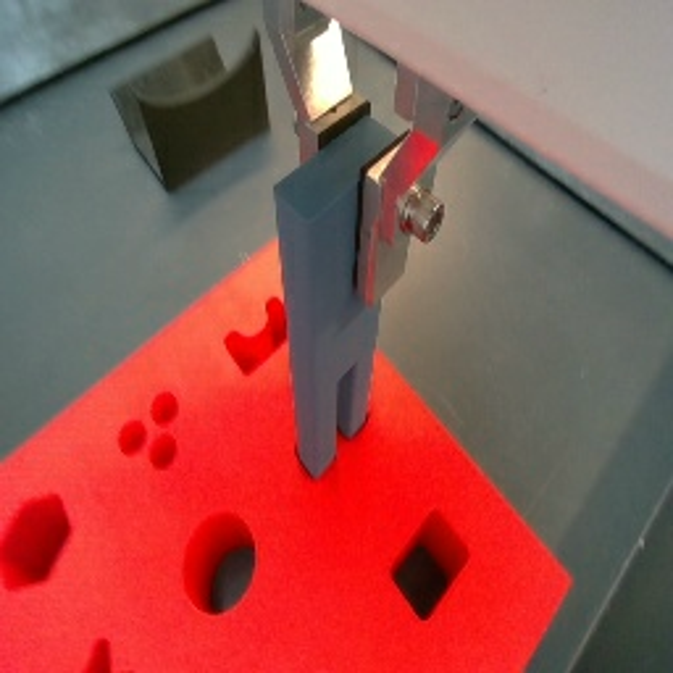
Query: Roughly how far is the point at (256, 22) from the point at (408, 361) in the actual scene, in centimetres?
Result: about 42.1 centimetres
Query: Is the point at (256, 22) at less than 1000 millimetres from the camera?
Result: yes
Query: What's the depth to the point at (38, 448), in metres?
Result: about 0.227 metres
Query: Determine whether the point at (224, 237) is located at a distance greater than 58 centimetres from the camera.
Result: no
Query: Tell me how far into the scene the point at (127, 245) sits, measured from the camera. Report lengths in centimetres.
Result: about 36.4 centimetres
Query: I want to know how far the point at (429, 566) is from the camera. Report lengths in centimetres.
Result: about 24.2 centimetres
